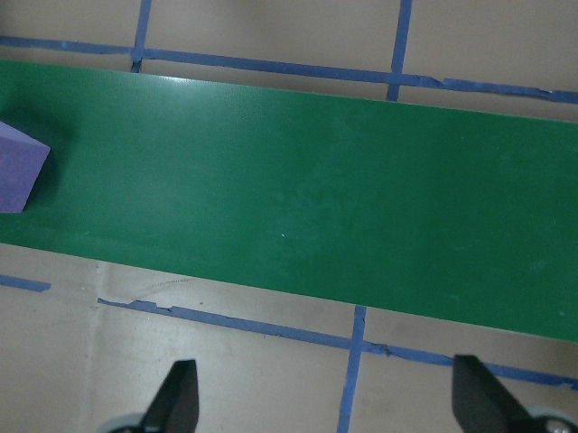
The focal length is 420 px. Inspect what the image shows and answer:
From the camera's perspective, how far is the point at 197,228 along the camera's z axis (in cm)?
32.3

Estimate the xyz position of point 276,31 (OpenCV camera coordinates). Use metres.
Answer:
(-0.015, -0.171, 0.385)

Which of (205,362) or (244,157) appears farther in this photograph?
(205,362)

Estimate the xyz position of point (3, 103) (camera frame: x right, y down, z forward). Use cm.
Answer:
(-24.1, -9.4, 34.5)

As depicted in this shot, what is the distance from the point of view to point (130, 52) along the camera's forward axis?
1.321ft

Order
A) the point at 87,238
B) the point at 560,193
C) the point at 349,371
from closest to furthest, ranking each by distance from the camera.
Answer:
the point at 560,193, the point at 87,238, the point at 349,371

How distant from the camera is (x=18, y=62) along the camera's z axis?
34.3 centimetres

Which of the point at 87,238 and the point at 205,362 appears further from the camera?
the point at 205,362

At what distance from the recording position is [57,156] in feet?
1.111

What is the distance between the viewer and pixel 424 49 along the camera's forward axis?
36.8 cm

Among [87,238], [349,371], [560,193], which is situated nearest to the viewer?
[560,193]

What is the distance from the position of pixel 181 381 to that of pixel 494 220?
0.250 metres

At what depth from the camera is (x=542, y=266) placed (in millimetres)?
292

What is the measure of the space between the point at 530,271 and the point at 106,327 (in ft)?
1.228

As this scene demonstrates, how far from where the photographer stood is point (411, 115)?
0.303 metres

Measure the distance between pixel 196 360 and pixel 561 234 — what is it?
0.323 meters

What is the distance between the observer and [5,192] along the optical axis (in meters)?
0.314

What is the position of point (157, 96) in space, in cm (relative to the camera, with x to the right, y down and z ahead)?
(-10.6, -9.4, 32.8)

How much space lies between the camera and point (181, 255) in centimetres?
32.2

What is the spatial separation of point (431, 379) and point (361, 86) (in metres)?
0.268

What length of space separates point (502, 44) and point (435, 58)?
0.186 ft

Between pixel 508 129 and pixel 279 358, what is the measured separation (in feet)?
0.883
